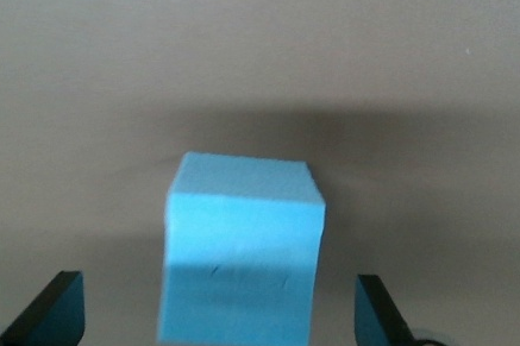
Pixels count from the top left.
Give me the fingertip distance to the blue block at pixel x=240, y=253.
1.8 cm
